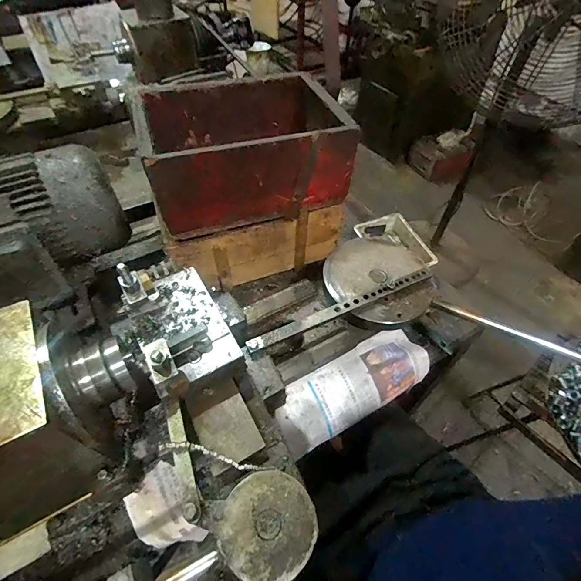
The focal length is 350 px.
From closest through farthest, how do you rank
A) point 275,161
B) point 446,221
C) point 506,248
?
point 275,161 → point 446,221 → point 506,248

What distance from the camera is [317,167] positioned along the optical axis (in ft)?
2.023

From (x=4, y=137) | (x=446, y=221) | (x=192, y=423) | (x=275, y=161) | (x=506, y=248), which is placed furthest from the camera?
(x=506, y=248)

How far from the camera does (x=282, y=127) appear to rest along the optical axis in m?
0.766

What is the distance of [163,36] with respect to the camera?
1.044 metres

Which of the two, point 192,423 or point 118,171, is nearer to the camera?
point 192,423

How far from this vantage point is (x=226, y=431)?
43.0 cm

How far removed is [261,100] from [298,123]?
0.298 feet

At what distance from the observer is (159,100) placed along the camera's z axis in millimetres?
643

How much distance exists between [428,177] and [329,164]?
6.497 ft

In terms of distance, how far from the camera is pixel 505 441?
1260 millimetres

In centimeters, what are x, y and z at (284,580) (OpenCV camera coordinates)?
(-0.6, 28.0, 33.6)

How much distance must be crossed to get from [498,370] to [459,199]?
31.68 inches

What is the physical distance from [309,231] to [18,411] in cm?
55.3

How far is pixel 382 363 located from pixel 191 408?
0.344 metres

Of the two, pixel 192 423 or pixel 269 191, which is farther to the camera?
pixel 269 191

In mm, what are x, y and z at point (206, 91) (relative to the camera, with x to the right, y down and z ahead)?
(-162, -385, 673)

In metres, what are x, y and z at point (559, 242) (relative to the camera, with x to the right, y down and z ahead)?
(1.462, -0.261, 1.887)

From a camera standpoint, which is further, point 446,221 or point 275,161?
point 446,221

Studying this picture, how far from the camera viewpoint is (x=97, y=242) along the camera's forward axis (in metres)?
0.613

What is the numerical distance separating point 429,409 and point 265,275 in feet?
3.099

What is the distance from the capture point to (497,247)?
1.962m

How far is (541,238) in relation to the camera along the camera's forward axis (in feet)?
6.346
